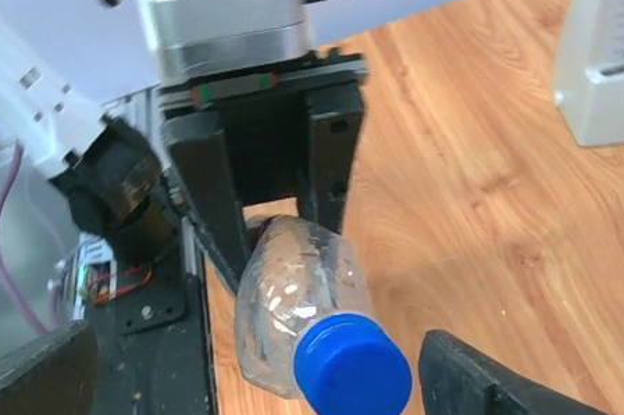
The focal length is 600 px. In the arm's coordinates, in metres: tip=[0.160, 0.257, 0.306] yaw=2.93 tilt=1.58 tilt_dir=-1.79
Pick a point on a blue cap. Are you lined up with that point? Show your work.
Blue cap: pixel (353, 375)
Going straight down, the gripper lands at: (287, 394)
Offset right in the picture ≈ 0.020 m
Offset up in the picture ≈ -0.002 m
Picture right, in the arm's axes = (cos(yaw), sin(yaw)) = (cos(2.93), sin(2.93)) = (-0.978, 0.210)
Picture up, in the arm's axes = (-sin(yaw), cos(yaw)) = (-0.210, -0.978)
Move = offset right · picture right + offset up · picture up = 0.020 · (-0.978, 0.210) + (-0.002) · (-0.210, -0.978) = (-0.019, 0.006) m
Target = tip + move = (0.160, 0.257) + (-0.019, 0.006) = (0.141, 0.263) m
Length of the move = √((-0.019)² + 0.006²) = 0.01992 m
Lined up (within 0.02 m)? 0.01992 < 0.02, so yes
